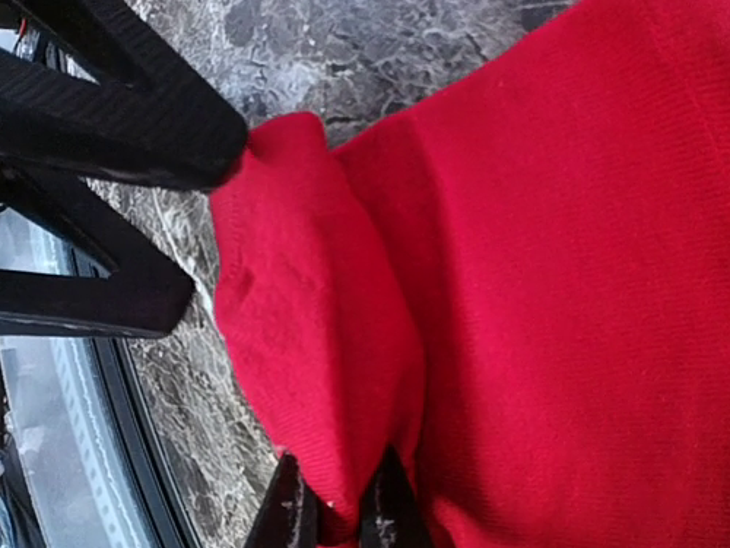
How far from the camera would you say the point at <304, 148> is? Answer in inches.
3.0 in
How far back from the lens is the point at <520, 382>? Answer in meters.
0.069 m
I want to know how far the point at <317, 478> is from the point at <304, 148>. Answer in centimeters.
4.9 cm
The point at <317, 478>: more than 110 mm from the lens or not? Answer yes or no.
no
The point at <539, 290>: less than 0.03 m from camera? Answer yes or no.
no
